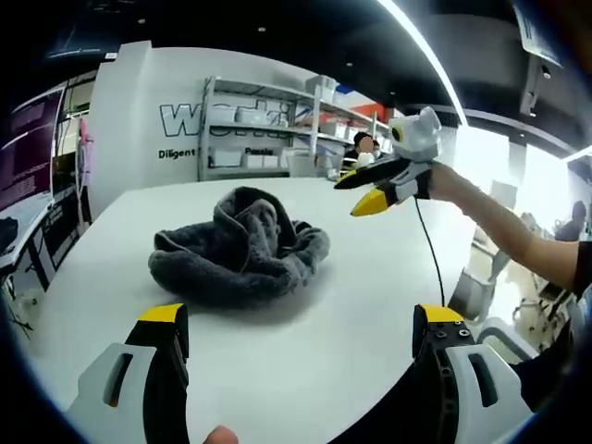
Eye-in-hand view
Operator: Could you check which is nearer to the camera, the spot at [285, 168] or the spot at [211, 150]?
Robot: The spot at [211, 150]
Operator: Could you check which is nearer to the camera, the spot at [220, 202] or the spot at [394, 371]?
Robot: The spot at [394, 371]
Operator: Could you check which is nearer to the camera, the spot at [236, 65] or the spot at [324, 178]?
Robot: The spot at [324, 178]
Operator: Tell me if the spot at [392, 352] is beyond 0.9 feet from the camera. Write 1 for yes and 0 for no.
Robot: 0
